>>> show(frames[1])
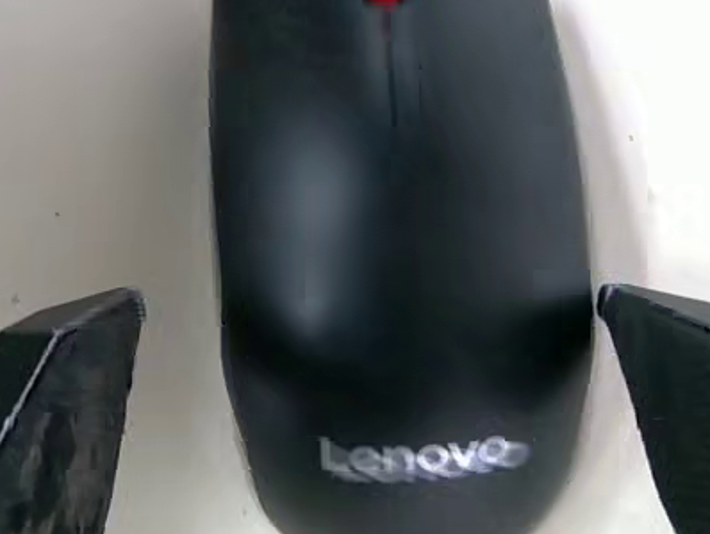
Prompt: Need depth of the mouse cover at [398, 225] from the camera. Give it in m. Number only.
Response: 0.103

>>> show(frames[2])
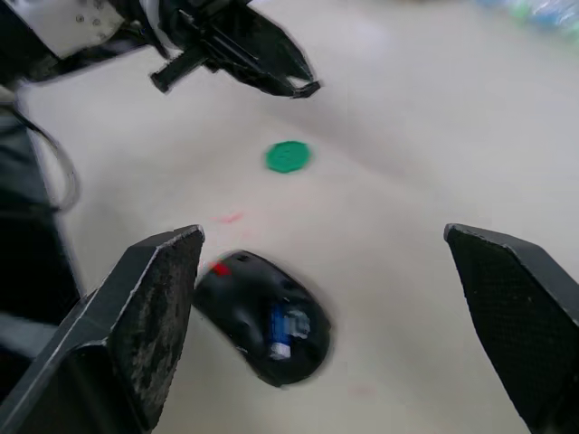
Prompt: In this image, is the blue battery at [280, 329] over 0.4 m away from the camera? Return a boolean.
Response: False

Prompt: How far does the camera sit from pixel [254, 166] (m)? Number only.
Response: 0.359

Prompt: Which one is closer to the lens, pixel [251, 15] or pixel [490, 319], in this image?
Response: pixel [490, 319]

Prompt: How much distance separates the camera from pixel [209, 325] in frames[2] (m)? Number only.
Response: 0.249

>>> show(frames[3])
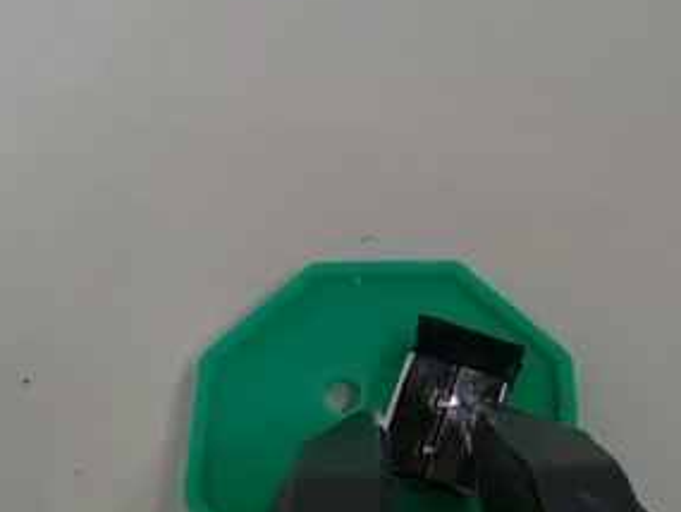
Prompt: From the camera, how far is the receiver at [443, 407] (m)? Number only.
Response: 0.108

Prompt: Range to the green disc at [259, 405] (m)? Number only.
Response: 0.116

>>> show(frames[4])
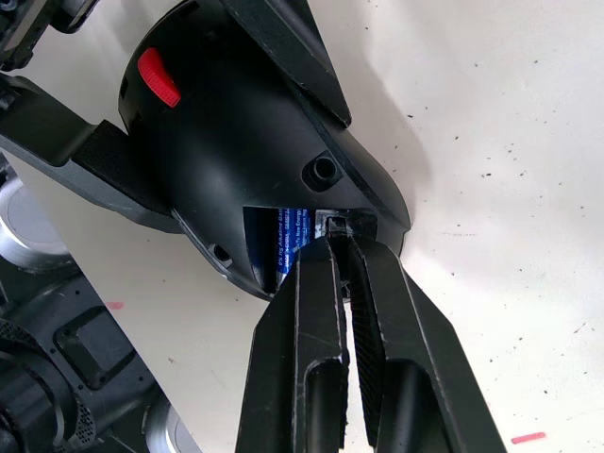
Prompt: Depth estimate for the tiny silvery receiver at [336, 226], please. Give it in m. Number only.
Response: 0.103

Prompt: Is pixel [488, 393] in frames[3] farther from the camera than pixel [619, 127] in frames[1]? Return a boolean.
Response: False

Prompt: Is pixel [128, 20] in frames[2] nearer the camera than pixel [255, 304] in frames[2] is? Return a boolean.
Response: False

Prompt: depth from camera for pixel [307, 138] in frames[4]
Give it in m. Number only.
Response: 0.092

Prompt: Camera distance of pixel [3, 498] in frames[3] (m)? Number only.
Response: 0.121

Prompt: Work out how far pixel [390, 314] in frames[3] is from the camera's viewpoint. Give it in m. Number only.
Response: 0.121

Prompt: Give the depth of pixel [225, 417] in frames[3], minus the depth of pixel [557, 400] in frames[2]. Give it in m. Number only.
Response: 0.054

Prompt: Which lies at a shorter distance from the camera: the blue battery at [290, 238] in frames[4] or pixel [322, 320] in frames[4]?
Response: pixel [322, 320] in frames[4]

